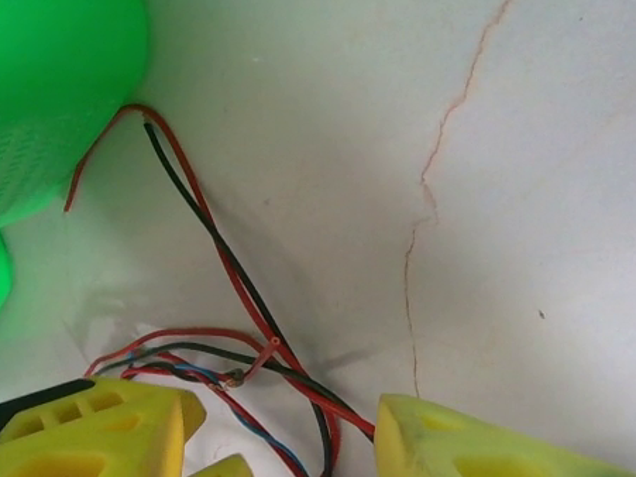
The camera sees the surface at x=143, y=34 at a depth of 9 inches.
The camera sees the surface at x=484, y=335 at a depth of 7 inches.
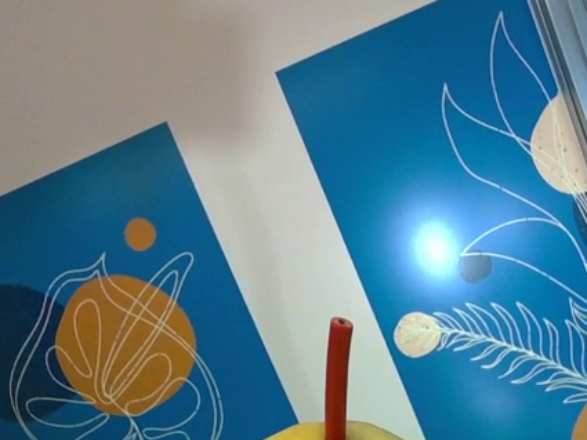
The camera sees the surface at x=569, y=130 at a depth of 21 inches.
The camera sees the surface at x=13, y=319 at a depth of 24 inches.
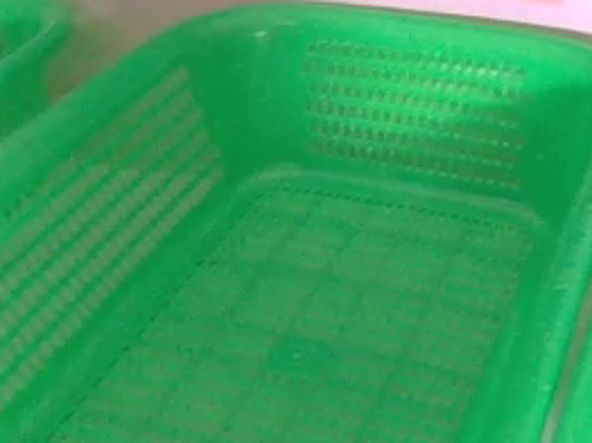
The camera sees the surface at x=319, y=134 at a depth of 22 inches.
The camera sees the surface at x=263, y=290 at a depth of 19 inches.
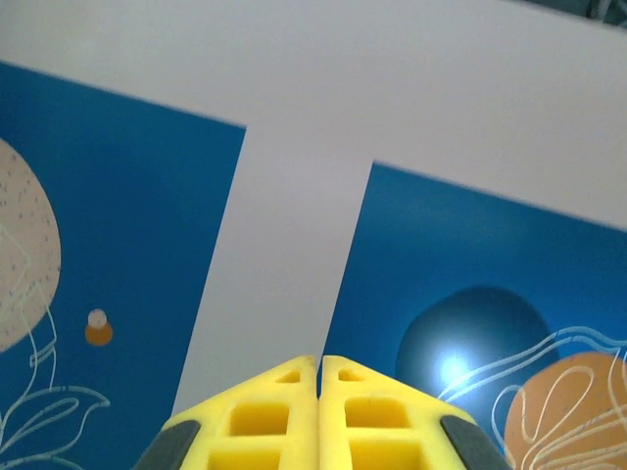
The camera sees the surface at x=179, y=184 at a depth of 14 inches.
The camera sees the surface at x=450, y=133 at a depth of 14 inches.
